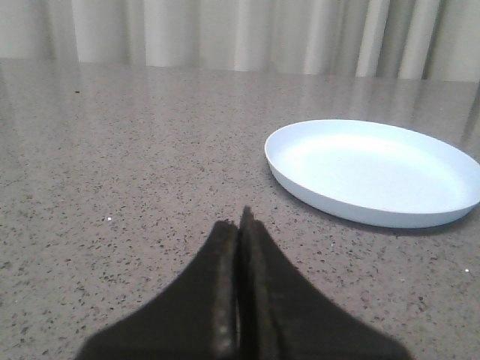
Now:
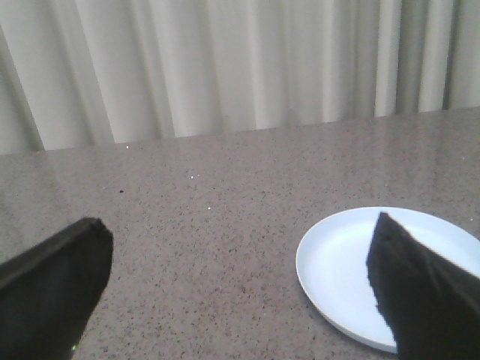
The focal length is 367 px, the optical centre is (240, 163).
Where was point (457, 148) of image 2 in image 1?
[434, 102]
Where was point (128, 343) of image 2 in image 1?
[58, 195]
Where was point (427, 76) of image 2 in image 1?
[411, 41]
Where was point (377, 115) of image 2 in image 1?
[358, 75]
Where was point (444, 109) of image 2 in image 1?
[423, 79]
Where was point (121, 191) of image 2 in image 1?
[76, 92]
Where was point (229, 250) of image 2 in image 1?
[191, 142]
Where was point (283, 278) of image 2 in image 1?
[247, 166]
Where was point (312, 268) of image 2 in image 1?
[280, 160]
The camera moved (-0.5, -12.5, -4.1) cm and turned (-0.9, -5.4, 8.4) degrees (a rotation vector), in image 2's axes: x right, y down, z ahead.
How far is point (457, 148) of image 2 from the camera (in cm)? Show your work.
In image 1: (434, 102)
Lens distortion: small
Corrected for the turn = (434, 102) rotated by (0.9, 5.4, -8.4) degrees = (469, 60)
Shift in y = 60 - 148 = -88 px
Pixels from centre = 60 - 163 = -103 px
Depth = (focal length * move down - pixels from centre * move ahead) / shift = (367 * (-12.5) - (-103) * (-4.1)) / (-88) = (-4587.5 - 422.3) / (-88) = -5009.8 / (-88) = 56.9 cm
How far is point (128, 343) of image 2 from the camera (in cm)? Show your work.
In image 1: (58, 195)
Lens distortion: small
Corrected for the turn = (58, 195) rotated by (0.9, 5.4, -8.4) degrees = (105, 211)
Shift in y = 211 - 343 = -132 px
Pixels from centre = 211 - 163 = 48 px
Depth = (focal length * move down - pixels from centre * move ahead) / shift = (367 * (-12.5) - 48 * (-4.1)) / (-132) = (-4587.5 - (-196.8)) / (-132) = -4390.7 / (-132) = 33.3 cm
